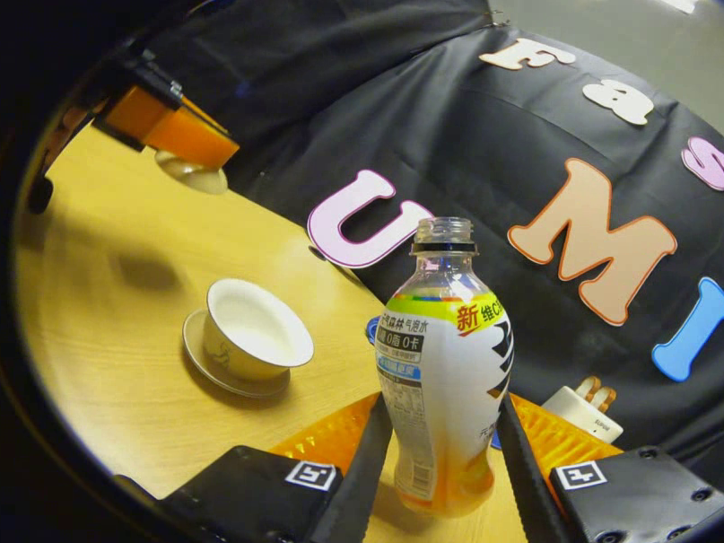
[INFO] the spot at pixel column 439, row 104 camera distance: 65 cm.
[INFO] closer to camera (the spot at pixel column 440, row 238 vs the spot at pixel column 563, row 249): The spot at pixel column 440, row 238.
[INFO] the spot at pixel column 655, row 220 distance to camera: 41 cm.
[INFO] the spot at pixel column 487, row 104 range from camera: 61 cm.
[INFO] direct distance the spot at pixel column 439, row 104–the spot at pixel column 440, row 238: 76 cm.
[INFO] Euclidean the spot at pixel column 329, row 182–the spot at pixel column 563, row 249: 65 cm.
